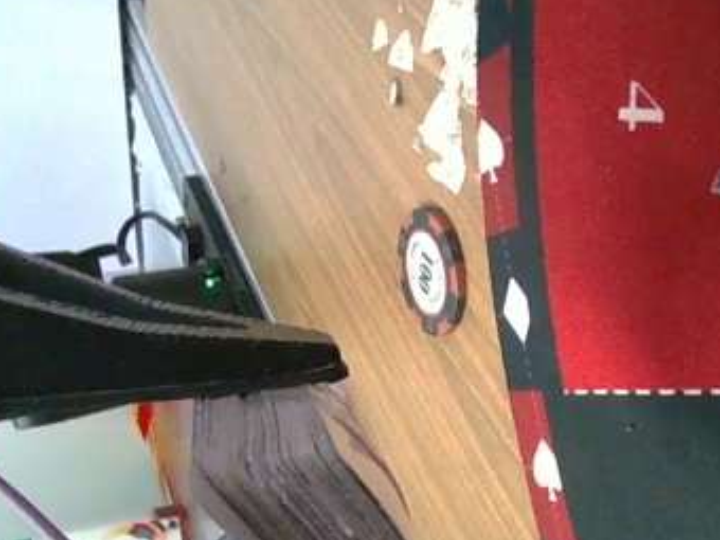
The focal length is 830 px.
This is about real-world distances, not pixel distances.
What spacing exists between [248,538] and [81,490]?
86.0cm

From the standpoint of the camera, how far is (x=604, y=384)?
18.1cm

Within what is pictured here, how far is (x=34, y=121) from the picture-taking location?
74.4 centimetres

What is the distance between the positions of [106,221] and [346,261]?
0.561 m

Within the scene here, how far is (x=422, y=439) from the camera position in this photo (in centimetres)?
28.8

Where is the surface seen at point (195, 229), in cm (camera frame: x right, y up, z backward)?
(-10.1, 2.4, -54.9)

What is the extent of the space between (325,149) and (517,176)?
14.5cm

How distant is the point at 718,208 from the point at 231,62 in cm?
34.3

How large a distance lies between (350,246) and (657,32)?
0.617 feet

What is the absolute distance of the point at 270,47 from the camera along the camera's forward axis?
0.383 m

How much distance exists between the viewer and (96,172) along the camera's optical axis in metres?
0.802

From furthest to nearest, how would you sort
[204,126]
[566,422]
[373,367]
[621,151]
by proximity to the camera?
[204,126] > [373,367] > [566,422] > [621,151]

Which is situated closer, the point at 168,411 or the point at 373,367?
the point at 373,367

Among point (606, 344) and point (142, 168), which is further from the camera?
point (142, 168)

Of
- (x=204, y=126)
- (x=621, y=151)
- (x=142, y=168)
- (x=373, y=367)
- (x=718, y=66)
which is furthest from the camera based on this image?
(x=142, y=168)

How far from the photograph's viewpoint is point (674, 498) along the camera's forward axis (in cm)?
16.3

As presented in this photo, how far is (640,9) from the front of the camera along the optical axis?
0.155m

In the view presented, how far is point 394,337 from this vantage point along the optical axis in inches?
11.79

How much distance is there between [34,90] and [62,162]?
7.4 cm

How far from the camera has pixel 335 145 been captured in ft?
1.067

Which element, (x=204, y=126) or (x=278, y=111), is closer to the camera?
(x=278, y=111)

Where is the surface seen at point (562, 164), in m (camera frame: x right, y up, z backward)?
(0.046, 0.024, -0.186)

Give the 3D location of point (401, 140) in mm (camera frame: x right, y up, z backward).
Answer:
(14, 41, -270)
